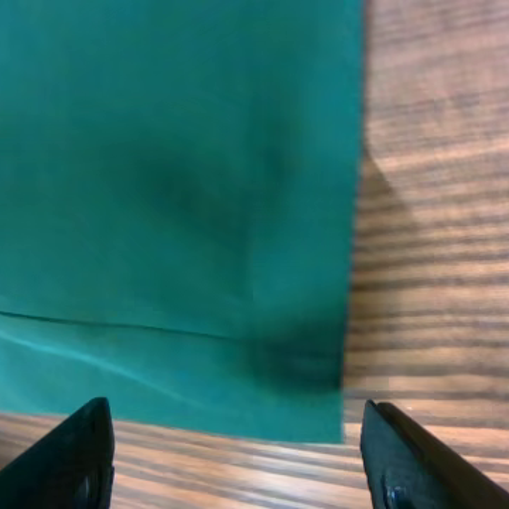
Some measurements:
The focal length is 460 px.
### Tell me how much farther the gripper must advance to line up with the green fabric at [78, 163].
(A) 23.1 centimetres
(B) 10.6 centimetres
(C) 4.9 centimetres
C

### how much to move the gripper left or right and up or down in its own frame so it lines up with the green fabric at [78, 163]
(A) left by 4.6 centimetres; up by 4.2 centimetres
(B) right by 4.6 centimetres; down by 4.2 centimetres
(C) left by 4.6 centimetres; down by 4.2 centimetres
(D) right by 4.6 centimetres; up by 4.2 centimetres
A

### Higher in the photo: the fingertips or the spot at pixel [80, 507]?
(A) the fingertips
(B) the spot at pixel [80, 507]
A

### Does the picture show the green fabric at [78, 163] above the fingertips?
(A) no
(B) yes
B

